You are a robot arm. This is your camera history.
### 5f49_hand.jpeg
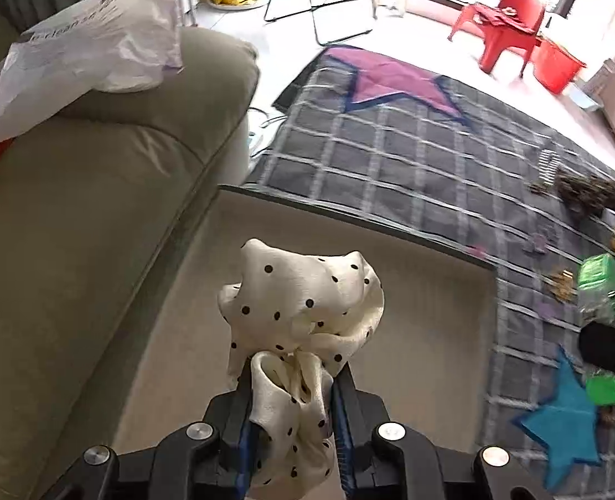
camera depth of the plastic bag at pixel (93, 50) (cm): 35.7
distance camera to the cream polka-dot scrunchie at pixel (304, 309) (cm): 10.4
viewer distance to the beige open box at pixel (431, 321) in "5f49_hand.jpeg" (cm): 23.2
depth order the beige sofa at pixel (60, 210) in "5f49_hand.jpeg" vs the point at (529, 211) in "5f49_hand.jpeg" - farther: beige sofa at pixel (60, 210) in "5f49_hand.jpeg"
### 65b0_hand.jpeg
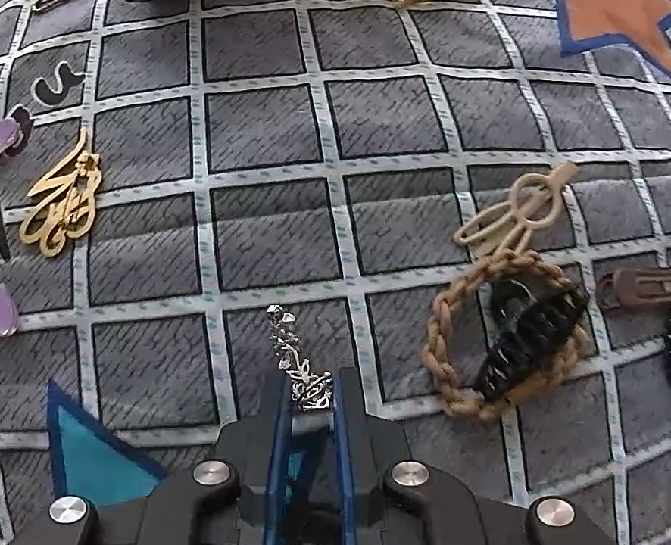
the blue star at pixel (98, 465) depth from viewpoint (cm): 12.2
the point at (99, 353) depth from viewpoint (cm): 13.1
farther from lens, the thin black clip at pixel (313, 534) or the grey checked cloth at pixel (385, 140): grey checked cloth
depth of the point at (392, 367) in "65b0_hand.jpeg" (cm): 13.9
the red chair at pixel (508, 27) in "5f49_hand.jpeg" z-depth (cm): 125.9
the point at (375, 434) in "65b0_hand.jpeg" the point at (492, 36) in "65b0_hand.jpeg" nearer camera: point at (375, 434) in "65b0_hand.jpeg"
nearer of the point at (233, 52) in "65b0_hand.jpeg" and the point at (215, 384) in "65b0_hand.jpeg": point at (215, 384) in "65b0_hand.jpeg"
